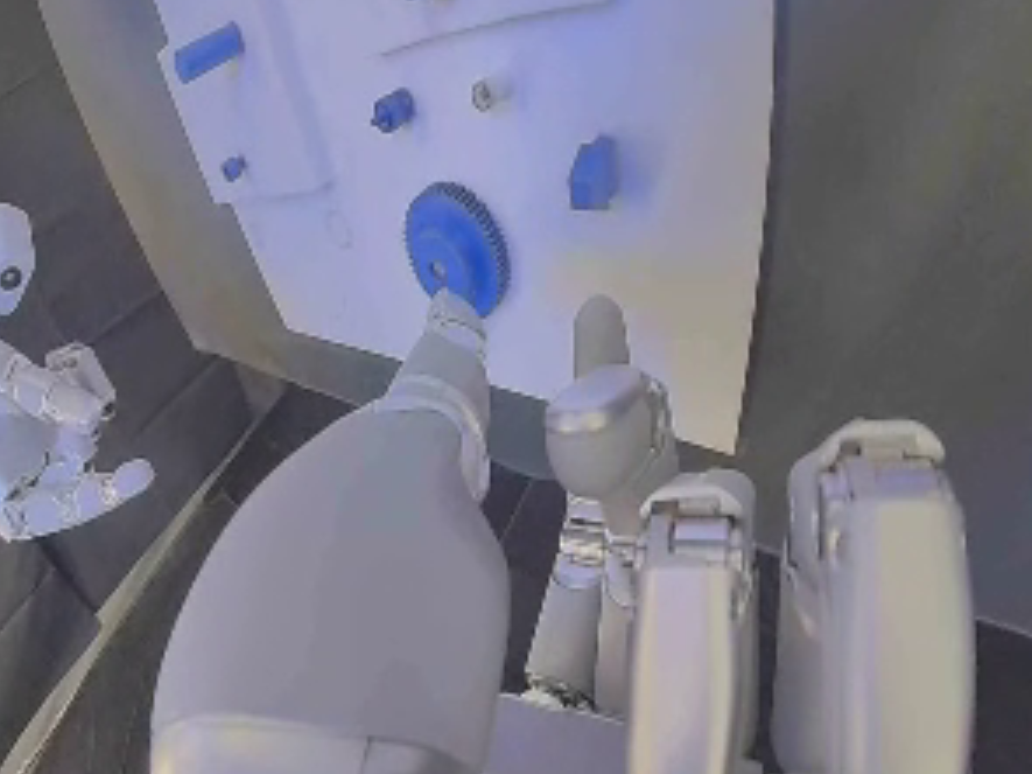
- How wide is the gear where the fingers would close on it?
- 6cm
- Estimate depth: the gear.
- 21cm
